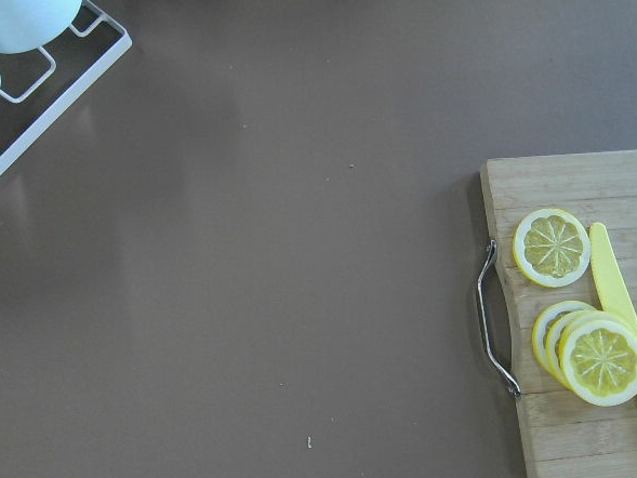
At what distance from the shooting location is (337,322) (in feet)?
1.223

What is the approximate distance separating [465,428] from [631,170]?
0.239 meters

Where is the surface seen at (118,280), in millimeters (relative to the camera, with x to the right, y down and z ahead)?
(-148, 31, 373)

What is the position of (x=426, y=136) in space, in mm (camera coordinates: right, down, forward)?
(88, -83, 409)

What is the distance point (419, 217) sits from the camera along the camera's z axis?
15.47 inches

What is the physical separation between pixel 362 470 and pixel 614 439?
0.583 feet

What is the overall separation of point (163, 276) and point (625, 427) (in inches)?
13.71

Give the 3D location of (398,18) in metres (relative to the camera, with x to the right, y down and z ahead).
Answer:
(0.068, -0.188, 0.432)

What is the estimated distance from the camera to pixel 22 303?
367 millimetres

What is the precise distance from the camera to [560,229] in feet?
1.228

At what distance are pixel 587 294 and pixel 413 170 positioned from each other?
15.9cm

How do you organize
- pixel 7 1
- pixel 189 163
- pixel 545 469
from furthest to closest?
pixel 189 163 > pixel 545 469 > pixel 7 1

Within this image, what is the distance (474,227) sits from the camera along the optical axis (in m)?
0.393

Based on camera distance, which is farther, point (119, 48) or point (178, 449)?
point (119, 48)

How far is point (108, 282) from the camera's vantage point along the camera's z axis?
1.223 feet

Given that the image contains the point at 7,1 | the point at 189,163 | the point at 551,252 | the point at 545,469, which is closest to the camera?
the point at 7,1

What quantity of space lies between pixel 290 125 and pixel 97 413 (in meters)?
0.257

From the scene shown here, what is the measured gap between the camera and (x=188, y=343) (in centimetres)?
36.5

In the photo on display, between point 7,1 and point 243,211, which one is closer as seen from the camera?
point 7,1

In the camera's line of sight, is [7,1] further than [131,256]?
No

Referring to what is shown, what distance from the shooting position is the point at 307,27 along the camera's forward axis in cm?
42.7

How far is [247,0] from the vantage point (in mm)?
430

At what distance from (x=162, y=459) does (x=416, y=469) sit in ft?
0.583
